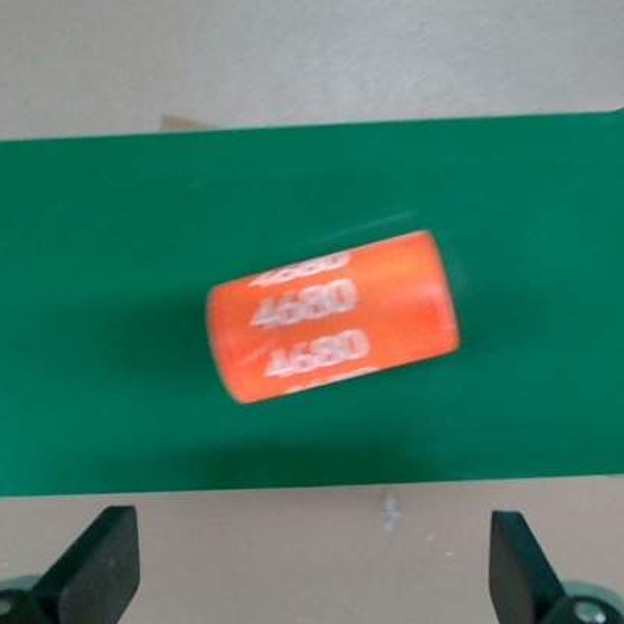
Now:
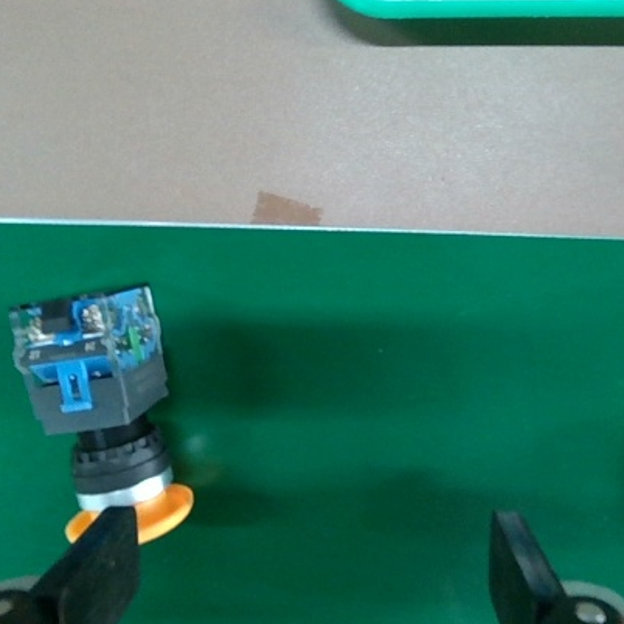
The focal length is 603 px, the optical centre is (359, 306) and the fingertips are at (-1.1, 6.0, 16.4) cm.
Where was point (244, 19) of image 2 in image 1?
out of view
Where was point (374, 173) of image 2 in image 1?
[264, 89]
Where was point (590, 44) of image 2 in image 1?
out of view
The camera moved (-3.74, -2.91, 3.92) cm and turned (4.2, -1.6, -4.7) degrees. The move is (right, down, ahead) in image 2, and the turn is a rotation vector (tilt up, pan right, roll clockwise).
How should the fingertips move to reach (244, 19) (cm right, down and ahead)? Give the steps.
In image 1: out of view, so can't triangulate
Depth ≈ 25.6 cm
Right of the camera = (x - centre x) · depth / focal length = (244 - 359) · 25.6 / 603 = -4.9 cm
Down from the camera = (y - centre y) · depth / focal length = (19 - 306) · 25.6 / 603 = -12.2 cm
Offset = (right, down, depth) - fingertips = (-4.9, -12.2, 25.6) - (-1.1, 6.0, 16.4) = (-3.8, -18.2, 9.2) cm
Between the fingers? no
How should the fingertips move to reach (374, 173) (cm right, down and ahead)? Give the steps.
In image 1: (264, 89)
Lens distortion: small
Without the rotation = (264, 89) rotated by (-4.2, 1.6, 4.7) degrees = (299, 132)
Shift in x = 299 - 374 = -75 px
Pixels from centre = 299 - 359 = -60 px
Depth = (focal length · move right - pixels from centre · move ahead) / shift = (603 · (-3.74) - (-60) · 3.92) / (-75) = (-2255.22 - (-235.2)) / (-75) = -2020.02 / (-75) = 26.9 cm
Right of the camera = (x - centre x) · depth / focal length = (374 - 359) · 26.9 / 603 = 0.7 cm
Down from the camera = (y - centre y) · depth / focal length = (173 - 306) · 26.9 / 603 = -5.9 cm
Offset = (right, down, depth) - fingertips = (0.7, -5.9, 26.9) - (-1.1, 6.0, 16.4) = (1.8, -11.9, 10.5) cm
Between the fingers? no
